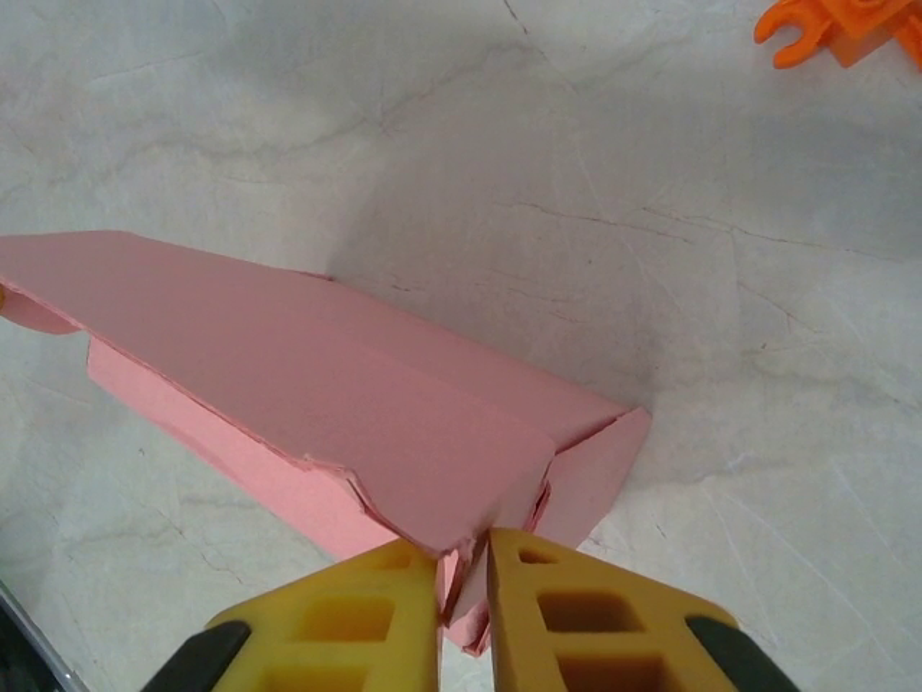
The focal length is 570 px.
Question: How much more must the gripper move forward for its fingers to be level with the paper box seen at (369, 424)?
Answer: about 1.4 cm

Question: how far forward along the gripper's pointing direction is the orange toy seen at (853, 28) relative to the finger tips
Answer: about 10.3 cm

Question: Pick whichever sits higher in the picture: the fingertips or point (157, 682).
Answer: the fingertips

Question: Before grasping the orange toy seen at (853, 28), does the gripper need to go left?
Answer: no

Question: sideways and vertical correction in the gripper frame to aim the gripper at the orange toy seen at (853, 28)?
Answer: right by 10.3 cm / up by 8.3 cm

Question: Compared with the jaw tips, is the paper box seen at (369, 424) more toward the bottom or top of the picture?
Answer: top

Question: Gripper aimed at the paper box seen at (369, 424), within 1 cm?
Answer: no

